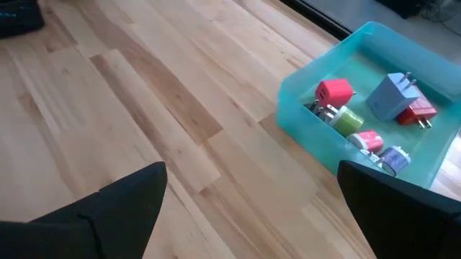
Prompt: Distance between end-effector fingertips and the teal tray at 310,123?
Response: Around 18.2 centimetres, I'd say.

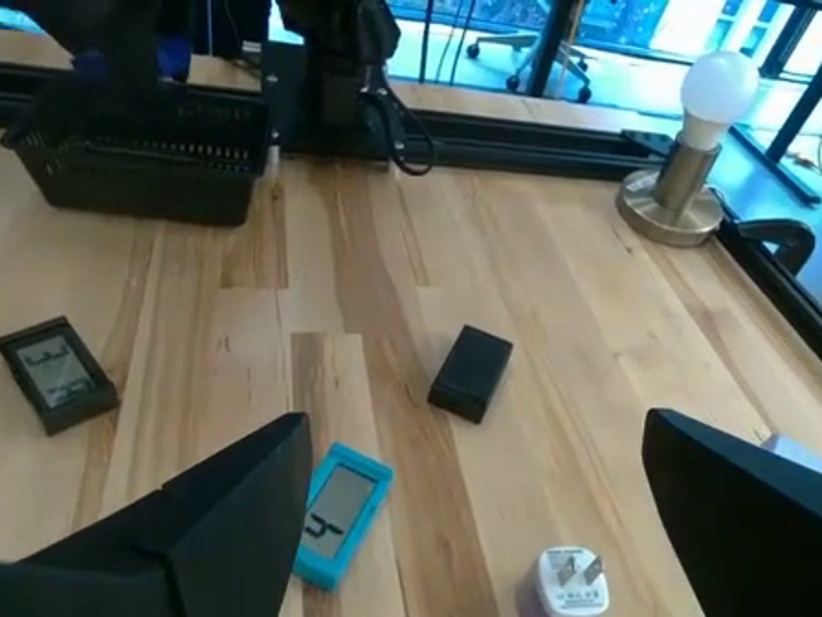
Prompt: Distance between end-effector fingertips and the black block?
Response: Around 25.1 centimetres, I'd say.

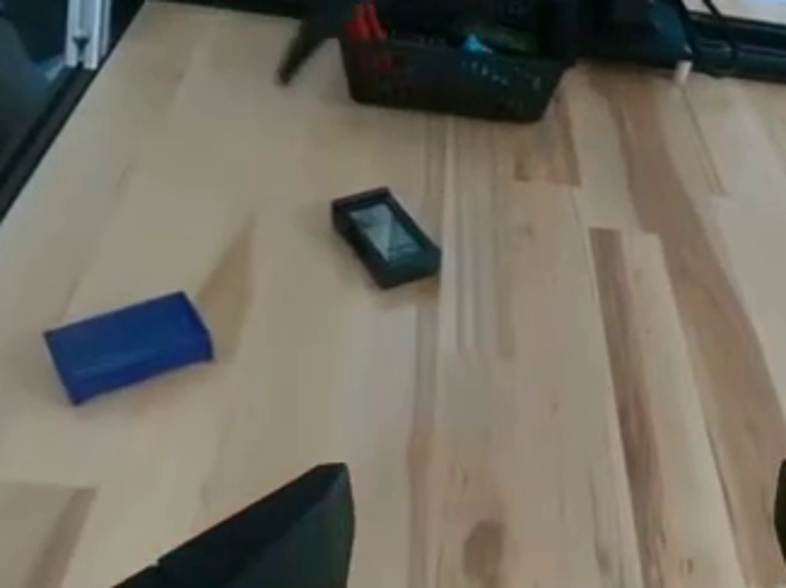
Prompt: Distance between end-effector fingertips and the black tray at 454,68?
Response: Around 44.5 centimetres, I'd say.

